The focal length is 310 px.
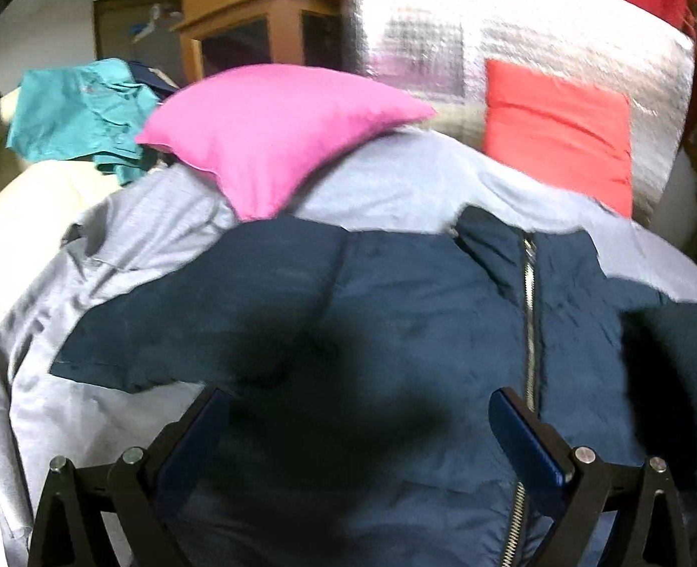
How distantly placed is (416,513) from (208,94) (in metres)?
0.552

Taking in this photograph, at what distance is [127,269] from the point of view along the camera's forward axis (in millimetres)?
371

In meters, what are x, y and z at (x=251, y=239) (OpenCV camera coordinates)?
(-0.080, -0.037, 0.242)

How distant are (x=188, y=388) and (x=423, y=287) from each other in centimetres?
22.3

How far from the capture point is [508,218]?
1.280 ft

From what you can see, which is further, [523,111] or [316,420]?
[523,111]

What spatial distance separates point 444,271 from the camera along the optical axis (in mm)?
279

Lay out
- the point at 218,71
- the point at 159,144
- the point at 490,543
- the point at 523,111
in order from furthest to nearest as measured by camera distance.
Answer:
the point at 218,71
the point at 523,111
the point at 159,144
the point at 490,543

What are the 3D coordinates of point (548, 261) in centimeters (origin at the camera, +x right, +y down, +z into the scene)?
(19.2, -2.4, 24.9)

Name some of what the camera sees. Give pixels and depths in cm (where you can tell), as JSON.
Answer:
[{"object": "wooden cabinet", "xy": [257, 23]}, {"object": "silver foil panel", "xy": [482, 33]}, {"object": "red cushion", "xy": [557, 123], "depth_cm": 49.7}, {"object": "grey sheet", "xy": [122, 238], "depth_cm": 38.9}, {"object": "navy zip-up jacket", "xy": [407, 339], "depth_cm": 22.9}, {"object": "pink pillow", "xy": [277, 128], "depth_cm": 34.1}]

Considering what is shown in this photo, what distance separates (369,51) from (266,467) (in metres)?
0.941

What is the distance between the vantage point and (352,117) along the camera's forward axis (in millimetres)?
380

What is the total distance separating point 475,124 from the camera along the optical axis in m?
0.717

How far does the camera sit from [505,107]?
0.555m

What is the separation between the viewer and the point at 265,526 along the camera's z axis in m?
0.130

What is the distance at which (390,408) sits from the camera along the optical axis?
0.190 meters

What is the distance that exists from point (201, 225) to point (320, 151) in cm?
22.0

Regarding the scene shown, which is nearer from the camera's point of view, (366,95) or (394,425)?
(394,425)
